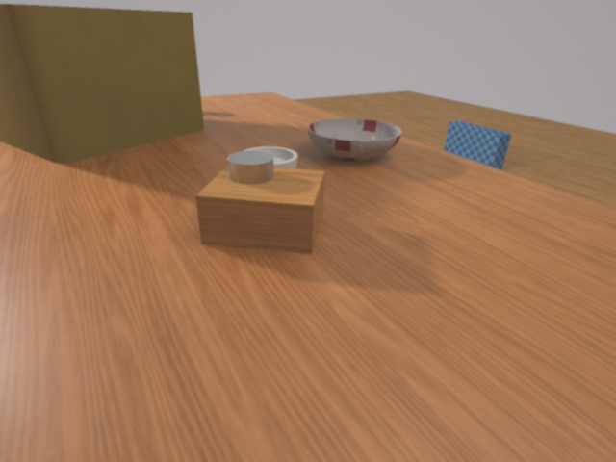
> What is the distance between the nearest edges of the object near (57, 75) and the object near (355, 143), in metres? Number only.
0.198
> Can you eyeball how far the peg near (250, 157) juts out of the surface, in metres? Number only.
0.017
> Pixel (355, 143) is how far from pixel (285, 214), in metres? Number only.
0.208
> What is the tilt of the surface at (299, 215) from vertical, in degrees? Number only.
0
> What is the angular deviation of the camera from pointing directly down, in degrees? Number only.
62
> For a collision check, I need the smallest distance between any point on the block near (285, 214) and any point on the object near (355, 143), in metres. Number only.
0.129
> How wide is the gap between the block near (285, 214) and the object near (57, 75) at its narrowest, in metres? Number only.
0.244
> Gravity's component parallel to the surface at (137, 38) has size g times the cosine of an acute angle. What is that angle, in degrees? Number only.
0
